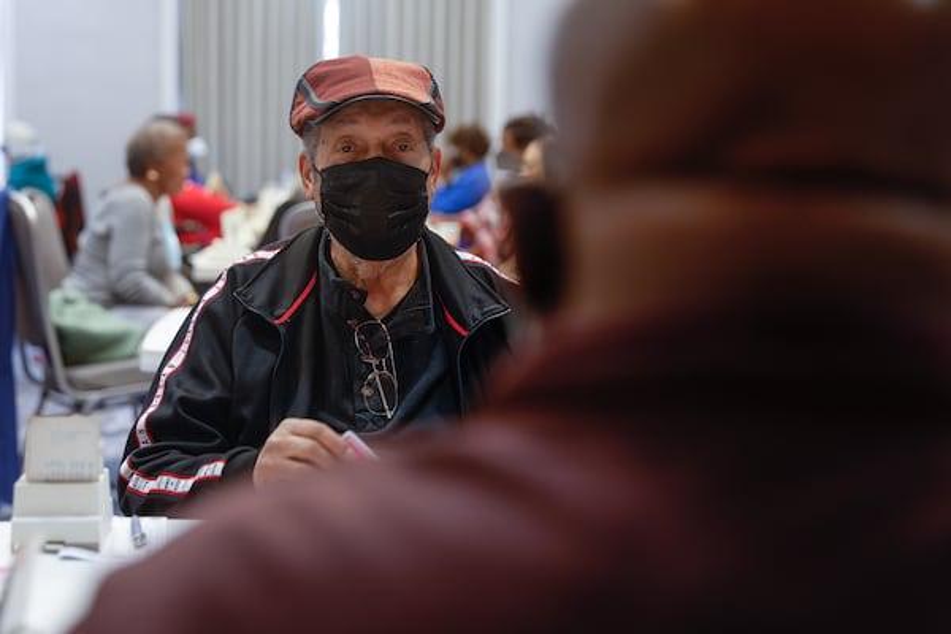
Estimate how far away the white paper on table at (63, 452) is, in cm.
172.9
